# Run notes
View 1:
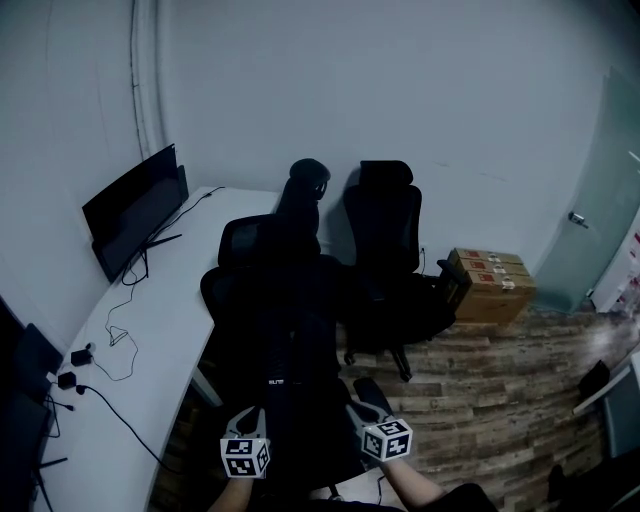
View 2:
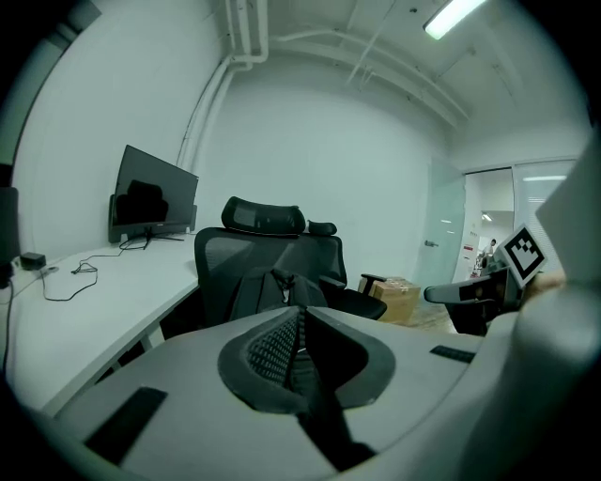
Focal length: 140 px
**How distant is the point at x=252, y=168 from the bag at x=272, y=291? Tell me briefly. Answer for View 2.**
Approximately 4.5 ft.

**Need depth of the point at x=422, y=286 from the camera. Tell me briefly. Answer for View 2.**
Roughly 6.4 ft from the viewpoint.

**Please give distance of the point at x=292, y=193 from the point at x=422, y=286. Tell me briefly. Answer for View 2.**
Just about 8.5 ft.

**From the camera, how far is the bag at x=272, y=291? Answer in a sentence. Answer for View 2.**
It's about 1.4 ft away.

